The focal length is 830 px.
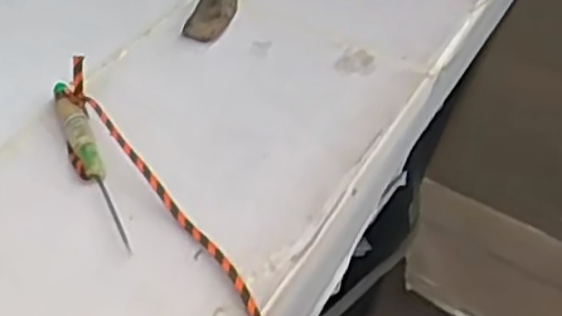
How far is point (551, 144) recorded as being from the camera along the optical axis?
0.88 m

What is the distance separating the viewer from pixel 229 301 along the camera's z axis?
1.183ft

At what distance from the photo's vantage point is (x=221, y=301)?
361mm

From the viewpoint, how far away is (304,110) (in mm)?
484

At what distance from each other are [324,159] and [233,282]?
0.351 ft

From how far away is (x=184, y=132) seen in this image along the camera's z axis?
442 mm

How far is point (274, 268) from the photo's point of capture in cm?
37.9

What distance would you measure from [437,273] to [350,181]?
0.63m

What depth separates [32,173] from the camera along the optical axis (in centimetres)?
40.2

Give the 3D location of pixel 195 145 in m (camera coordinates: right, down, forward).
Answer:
(-0.045, -0.007, 0.436)

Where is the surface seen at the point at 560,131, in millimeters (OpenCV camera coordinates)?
(272, -27, 867)

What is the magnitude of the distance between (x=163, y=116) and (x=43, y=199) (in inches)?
3.37

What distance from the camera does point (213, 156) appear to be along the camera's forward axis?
17.16 inches

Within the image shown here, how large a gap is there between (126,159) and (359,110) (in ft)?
0.48

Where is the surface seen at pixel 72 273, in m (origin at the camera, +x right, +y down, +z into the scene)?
(-0.092, 0.051, 0.362)

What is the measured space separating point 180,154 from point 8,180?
0.09 metres

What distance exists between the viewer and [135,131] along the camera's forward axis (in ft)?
1.37
